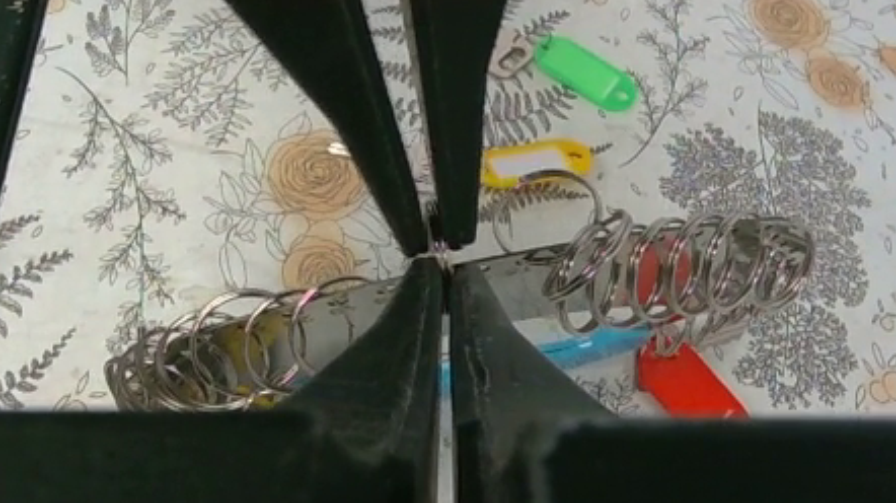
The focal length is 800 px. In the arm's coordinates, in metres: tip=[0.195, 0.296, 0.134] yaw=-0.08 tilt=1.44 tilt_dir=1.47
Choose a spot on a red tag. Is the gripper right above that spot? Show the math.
Red tag: pixel (680, 382)
Spot straight below the gripper: (447, 282)
Offset right in the image: about 0.093 m
Offset up in the image: about 0.024 m (measured parallel to the ground, though from here the point appears below the landing spot)
Image right, in the arm's axes = (cos(yaw), sin(yaw)) = (cos(-0.08), sin(-0.08)) = (0.997, -0.080)
Image up, in the arm's axes = (-sin(yaw), cos(yaw)) = (0.080, 0.997)
Move = offset right * image right + offset up * image up = 0.093 * (0.997, -0.080) + 0.024 * (0.080, 0.997) = (0.095, 0.016) m
New position = tip + move = (0.195, 0.296) + (0.095, 0.016) = (0.290, 0.312) m
Length of the move = sqrt(0.095^2 + 0.016^2) = 0.096 m
Lined up (within 0.02 m)? 0.096 >= 0.02, so no
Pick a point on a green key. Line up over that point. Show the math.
Green key: pixel (576, 67)
Spot straight below the gripper: (447, 282)
Offset right in the image: about 0.068 m
Offset up in the image: about 0.160 m
Image right, in the arm's axes = (cos(yaw), sin(yaw)) = (cos(-0.08), sin(-0.08)) = (0.997, -0.080)
Image up, in the arm's axes = (-sin(yaw), cos(yaw)) = (0.080, 0.997)
Move = offset right * image right + offset up * image up = 0.068 * (0.997, -0.080) + 0.160 * (0.080, 0.997) = (0.081, 0.154) m
New position = tip + move = (0.195, 0.296) + (0.081, 0.154) = (0.276, 0.450) m
Length of the move = sqrt(0.081^2 + 0.154^2) = 0.174 m
Lined up before moving (within 0.02 m)? 0.174 >= 0.02, so no
